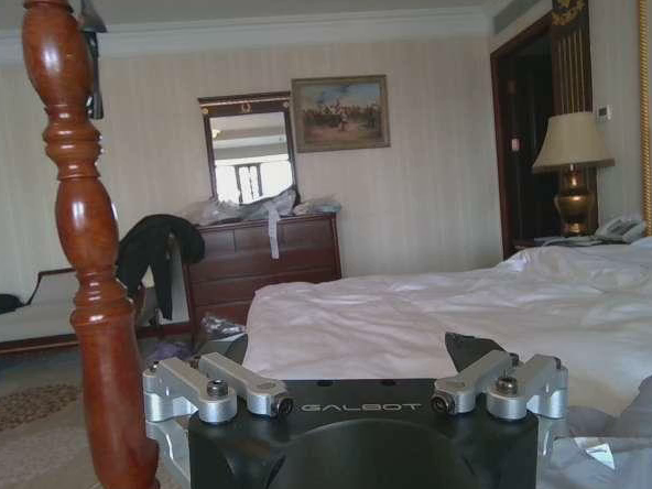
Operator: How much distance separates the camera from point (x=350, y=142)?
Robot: 3.72 metres.
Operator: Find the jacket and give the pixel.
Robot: (x=620, y=441)
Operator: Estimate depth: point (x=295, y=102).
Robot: 3.63 metres.
